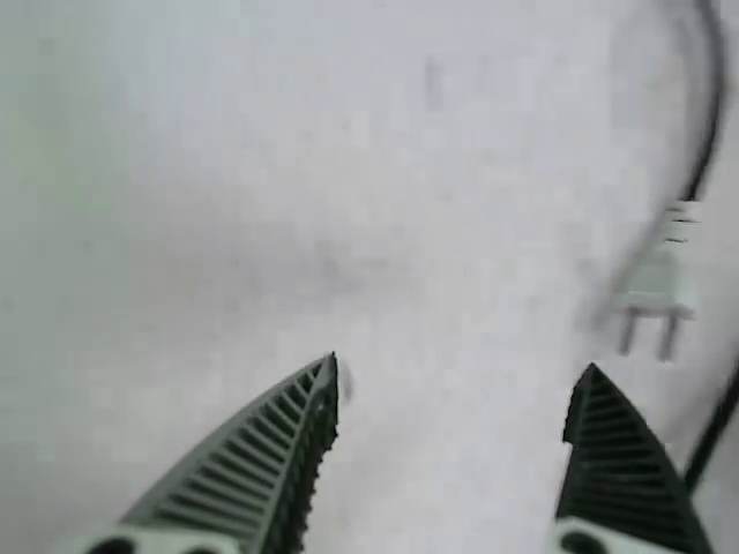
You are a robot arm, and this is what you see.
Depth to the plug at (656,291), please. ~177 mm
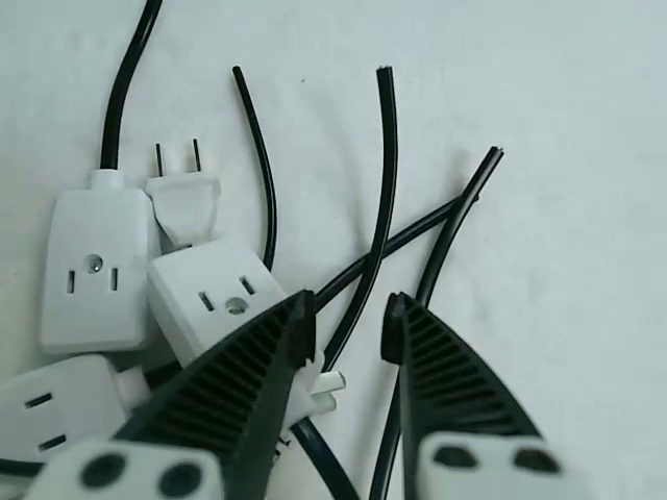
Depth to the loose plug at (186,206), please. ~152 mm
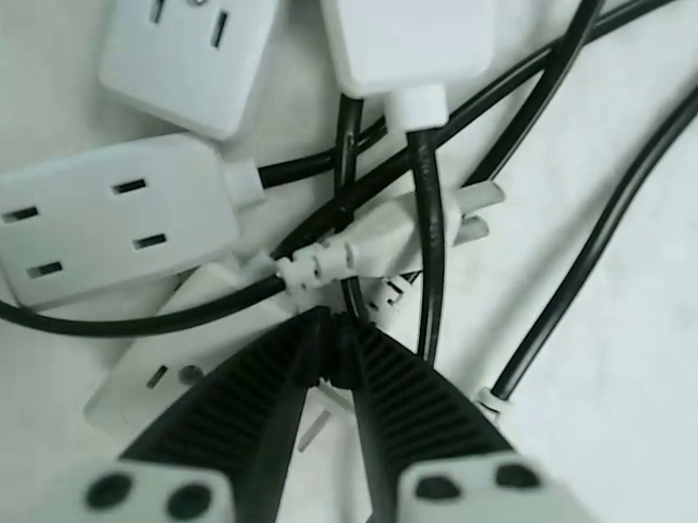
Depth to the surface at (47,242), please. ~102 mm
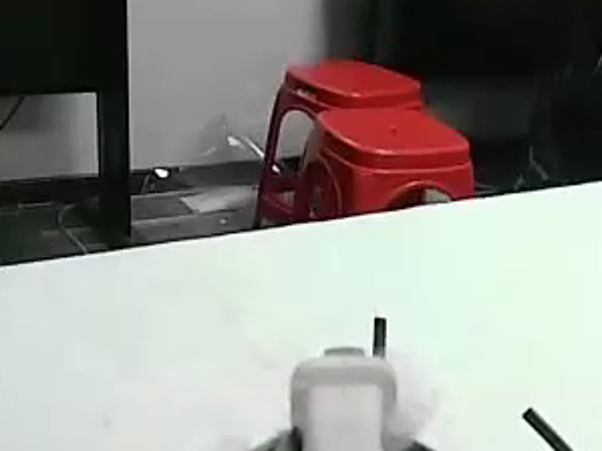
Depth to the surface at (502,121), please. ~2651 mm
